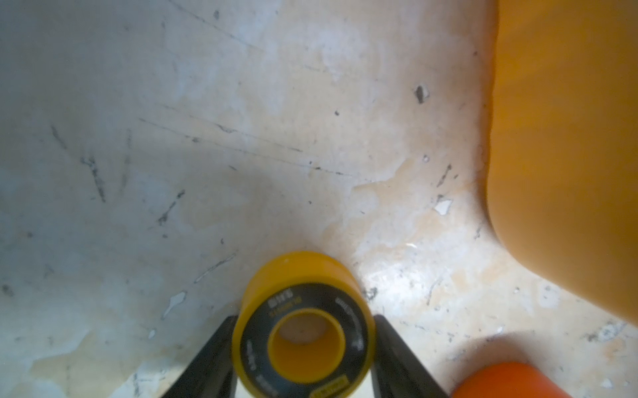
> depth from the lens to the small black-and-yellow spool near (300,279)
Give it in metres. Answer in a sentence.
I'd estimate 0.076 m.
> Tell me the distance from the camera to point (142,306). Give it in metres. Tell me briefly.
Roughly 0.092 m.
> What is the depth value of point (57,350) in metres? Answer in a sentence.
That's 0.091 m.
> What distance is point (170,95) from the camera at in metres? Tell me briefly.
Approximately 0.083 m.
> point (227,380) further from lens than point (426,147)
No
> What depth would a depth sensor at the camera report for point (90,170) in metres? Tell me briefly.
Somewhere near 0.084 m.
